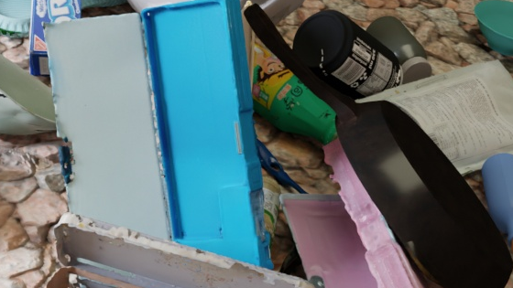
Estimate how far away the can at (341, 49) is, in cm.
99.0
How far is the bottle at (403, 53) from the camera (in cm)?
111.2
